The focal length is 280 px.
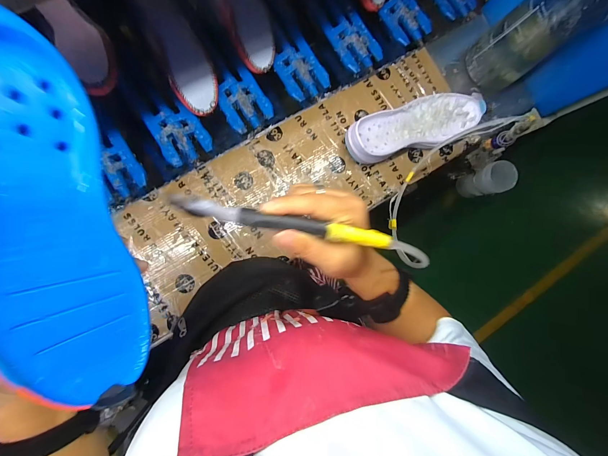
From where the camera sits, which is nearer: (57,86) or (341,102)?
(57,86)

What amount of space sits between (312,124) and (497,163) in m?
0.460

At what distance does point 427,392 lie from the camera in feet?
0.716

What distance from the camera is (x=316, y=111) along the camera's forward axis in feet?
1.797

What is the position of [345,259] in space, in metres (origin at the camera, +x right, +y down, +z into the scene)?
(0.034, 0.026, 0.225)

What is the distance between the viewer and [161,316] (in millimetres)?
481

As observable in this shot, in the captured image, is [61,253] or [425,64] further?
[425,64]

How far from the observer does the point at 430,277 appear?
1.285 metres

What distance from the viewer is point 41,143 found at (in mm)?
189

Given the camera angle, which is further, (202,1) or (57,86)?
(202,1)

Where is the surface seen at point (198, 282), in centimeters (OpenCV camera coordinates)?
(-18.9, 9.8, 49.6)

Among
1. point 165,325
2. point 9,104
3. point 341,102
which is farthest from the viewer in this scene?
point 341,102

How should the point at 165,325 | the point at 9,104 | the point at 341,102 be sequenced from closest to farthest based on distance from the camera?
the point at 9,104
the point at 165,325
the point at 341,102

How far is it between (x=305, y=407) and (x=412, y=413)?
7.8 cm

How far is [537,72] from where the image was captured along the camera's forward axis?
62.2 cm

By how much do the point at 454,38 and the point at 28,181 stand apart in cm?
80.1

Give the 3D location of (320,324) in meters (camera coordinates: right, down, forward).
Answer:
(0.016, 0.095, 0.274)

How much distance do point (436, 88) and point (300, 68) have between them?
0.959ft

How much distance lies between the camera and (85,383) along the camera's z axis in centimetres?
20.5

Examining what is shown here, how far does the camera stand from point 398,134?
54.9 cm

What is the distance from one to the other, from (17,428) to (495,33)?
86.6cm

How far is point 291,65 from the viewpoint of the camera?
1.921 feet

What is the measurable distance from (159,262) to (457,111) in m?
0.645
